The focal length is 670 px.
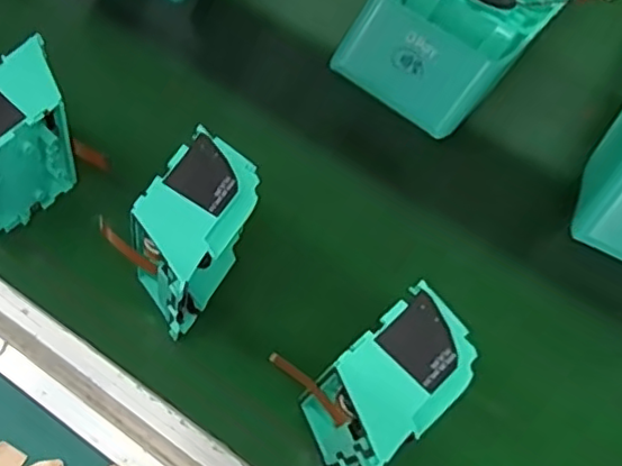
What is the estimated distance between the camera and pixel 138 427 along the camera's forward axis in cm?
30.4

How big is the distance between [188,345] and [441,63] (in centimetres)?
20.1

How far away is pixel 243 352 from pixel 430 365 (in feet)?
0.33

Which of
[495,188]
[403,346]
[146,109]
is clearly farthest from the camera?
[495,188]

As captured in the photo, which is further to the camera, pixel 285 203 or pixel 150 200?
pixel 285 203

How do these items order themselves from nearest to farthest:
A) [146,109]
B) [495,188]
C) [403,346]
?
[403,346] → [146,109] → [495,188]

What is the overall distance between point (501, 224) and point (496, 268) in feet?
0.09

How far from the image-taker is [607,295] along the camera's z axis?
1.304 ft

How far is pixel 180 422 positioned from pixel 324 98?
213 mm

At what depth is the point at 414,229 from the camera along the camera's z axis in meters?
0.40

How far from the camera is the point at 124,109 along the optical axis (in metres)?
0.37

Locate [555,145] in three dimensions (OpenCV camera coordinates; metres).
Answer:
(0.134, -0.049, 0.434)

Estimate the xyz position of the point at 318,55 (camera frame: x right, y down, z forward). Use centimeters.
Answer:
(0.0, -10.8, 43.0)

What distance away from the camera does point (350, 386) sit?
0.27 meters

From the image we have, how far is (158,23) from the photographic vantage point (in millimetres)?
424

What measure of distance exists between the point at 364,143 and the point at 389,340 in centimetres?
16.5

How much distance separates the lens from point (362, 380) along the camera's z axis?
0.27 metres

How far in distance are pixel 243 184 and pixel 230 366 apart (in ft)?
0.32

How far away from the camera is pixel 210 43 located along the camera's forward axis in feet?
1.38

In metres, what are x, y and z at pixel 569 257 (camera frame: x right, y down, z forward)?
(0.135, 0.016, 0.407)

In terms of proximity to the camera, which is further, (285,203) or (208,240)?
(285,203)

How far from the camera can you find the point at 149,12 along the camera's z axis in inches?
16.83
